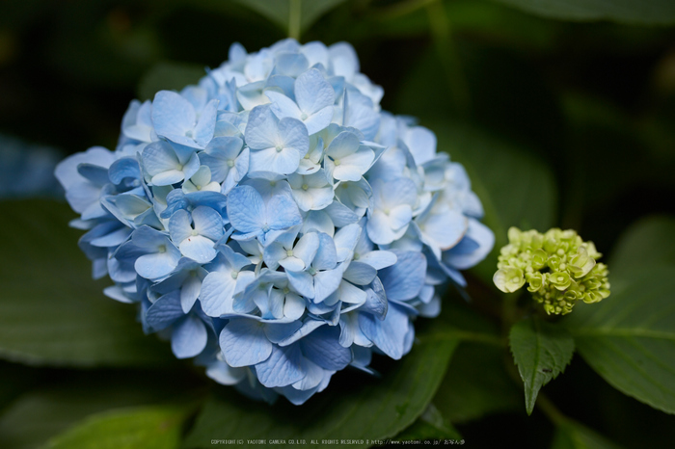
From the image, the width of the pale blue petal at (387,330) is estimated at 0.8 inches.
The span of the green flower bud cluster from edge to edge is 1.5 inches.
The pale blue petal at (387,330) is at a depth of 9.7 inches.
